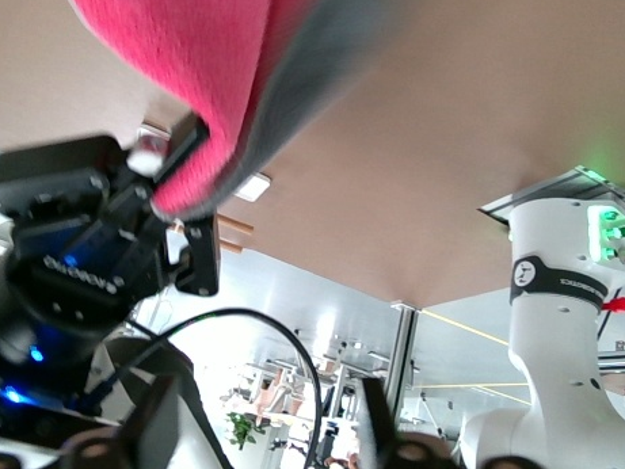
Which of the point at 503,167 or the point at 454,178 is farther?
the point at 454,178

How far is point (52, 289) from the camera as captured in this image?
31.0cm

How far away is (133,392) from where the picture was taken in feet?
1.256

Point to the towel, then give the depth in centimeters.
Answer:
(172, 15), 19.1 centimeters

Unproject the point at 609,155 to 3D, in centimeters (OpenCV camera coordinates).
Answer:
(36.5, -9.8, 64.2)

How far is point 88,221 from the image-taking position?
0.303 metres

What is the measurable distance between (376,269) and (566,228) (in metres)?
0.533

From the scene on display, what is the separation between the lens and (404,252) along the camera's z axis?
1.074 meters

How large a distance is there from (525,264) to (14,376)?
638 millimetres

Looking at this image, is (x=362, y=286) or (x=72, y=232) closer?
(x=72, y=232)

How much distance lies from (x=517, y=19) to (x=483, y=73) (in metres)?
0.083

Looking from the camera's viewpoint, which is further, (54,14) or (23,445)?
(54,14)

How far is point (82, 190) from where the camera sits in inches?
11.96

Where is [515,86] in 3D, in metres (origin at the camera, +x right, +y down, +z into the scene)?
(0.225, -0.164, 0.574)

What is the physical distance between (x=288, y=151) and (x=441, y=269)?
46.6 centimetres

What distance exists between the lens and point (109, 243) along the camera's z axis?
312mm

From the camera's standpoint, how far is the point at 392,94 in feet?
2.092

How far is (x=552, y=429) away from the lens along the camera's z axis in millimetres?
619
